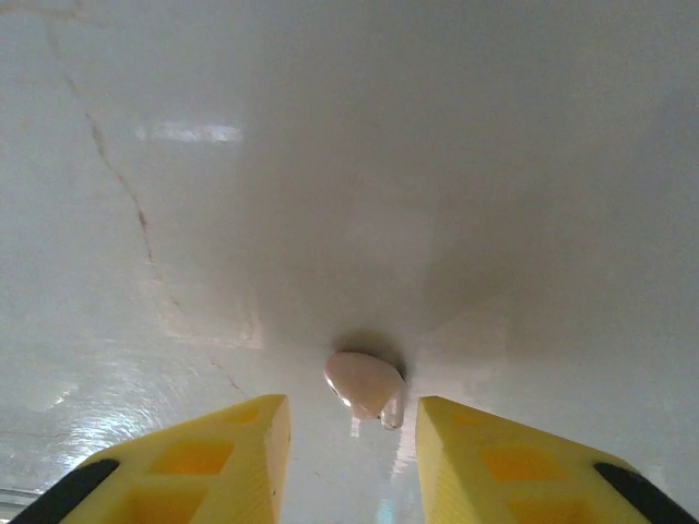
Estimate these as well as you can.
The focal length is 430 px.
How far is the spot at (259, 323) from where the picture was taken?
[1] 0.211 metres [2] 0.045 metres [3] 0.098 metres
[3]
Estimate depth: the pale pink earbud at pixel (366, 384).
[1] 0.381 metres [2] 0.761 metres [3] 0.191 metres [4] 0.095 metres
[4]
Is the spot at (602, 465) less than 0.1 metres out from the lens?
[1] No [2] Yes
[2]
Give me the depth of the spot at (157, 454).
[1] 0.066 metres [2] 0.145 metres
[1]
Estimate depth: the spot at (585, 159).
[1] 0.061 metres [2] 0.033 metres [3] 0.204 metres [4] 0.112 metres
[1]
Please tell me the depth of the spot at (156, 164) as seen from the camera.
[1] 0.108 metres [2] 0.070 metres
[2]
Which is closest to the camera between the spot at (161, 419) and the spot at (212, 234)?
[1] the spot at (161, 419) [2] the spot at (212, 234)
[2]
